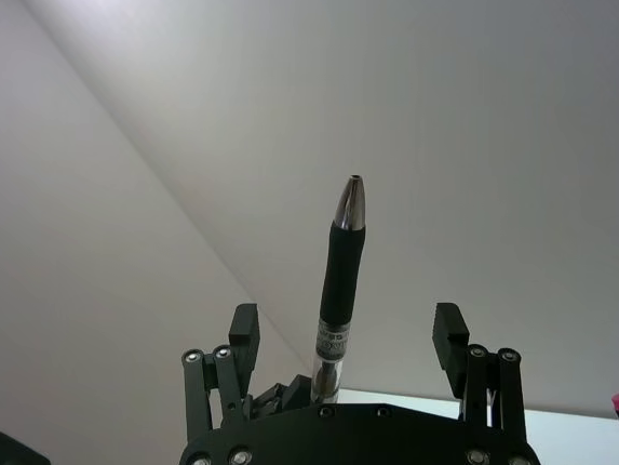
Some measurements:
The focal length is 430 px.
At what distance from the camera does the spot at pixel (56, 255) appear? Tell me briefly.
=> Maybe 81.6 cm.
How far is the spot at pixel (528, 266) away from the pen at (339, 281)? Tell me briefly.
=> Just about 27.8 cm.
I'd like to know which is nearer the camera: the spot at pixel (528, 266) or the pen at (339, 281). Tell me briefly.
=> The pen at (339, 281) is closer to the camera.
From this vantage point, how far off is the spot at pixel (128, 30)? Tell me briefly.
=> Around 64.5 cm.
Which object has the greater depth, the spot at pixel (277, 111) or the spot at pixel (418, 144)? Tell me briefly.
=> I'd go with the spot at pixel (277, 111).
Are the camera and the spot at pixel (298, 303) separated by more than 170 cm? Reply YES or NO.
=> NO
